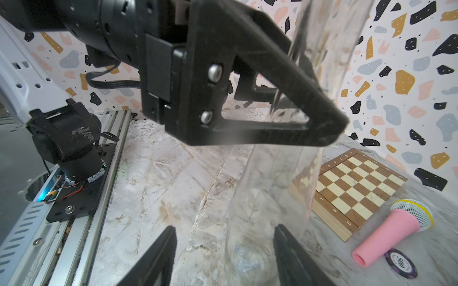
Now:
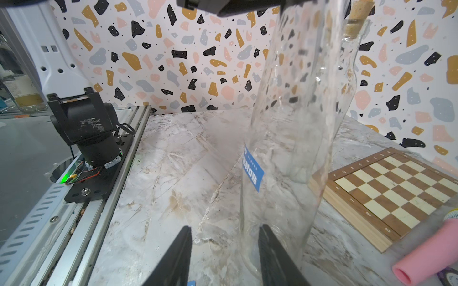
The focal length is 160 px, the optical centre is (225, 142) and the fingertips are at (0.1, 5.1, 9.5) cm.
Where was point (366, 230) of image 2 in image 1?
[333, 224]
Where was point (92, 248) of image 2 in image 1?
[83, 267]
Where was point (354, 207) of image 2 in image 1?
[324, 205]
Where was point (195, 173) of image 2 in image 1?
[183, 181]
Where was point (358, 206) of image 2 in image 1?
[326, 204]
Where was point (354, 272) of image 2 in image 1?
[323, 260]
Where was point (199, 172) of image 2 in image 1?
[186, 180]
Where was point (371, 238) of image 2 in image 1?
[336, 231]
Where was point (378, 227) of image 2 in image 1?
[342, 221]
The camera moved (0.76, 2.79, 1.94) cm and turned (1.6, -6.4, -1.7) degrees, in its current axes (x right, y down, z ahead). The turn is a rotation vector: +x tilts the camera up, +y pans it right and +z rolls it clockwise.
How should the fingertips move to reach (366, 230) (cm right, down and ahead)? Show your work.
Match in image 1: (333, 224)
Lens distortion: small
Without the rotation = (333, 224) rotated by (-1.6, 6.4, 1.7) degrees = (360, 241)
Disparity in y = 241 − 230 = 11 px
Pixels from centre = 241 − 142 = 99 px
Depth = (focal length × move down − pixels from centre × move ahead) ÷ disparity = (160 × 2.79 − 99 × 1.94) ÷ 11 = (446.4 − 192.06) ÷ 11 = 254.34 ÷ 11 = 23.1 cm
Right of the camera ≈ 20.4 cm
Down from the camera ≈ 11.9 cm
Offset = (right, down, depth) − fingertips = (20.4, 11.9, 23.1) − (0.1, 5.1, 9.5) = (20.3, 6.8, 13.6) cm
Would closing now pinch that exact spot? no
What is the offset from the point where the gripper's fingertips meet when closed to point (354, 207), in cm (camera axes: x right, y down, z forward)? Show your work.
Match in image 1: (324, 205)
Lens distortion: small
Without the rotation = (324, 205) rotated by (-1.6, 6.4, 1.7) degrees = (350, 219)
Disparity in y = 219 − 207 = 12 px
Pixels from centre = 219 − 142 = 77 px
Depth = (focal length × move down − pixels from centre × move ahead) ÷ disparity = (160 × 2.79 − 77 × 1.94) ÷ 12 = (446.4 − 149.38) ÷ 12 = 297.02 ÷ 12 = 24.8 cm
Right of the camera ≈ 20.0 cm
Down from the camera ≈ 9.5 cm
Offset = (right, down, depth) − fingertips = (20.0, 9.5, 24.8) − (0.1, 5.1, 9.5) = (19.9, 4.4, 15.3) cm
Would closing now pinch that exact spot? no
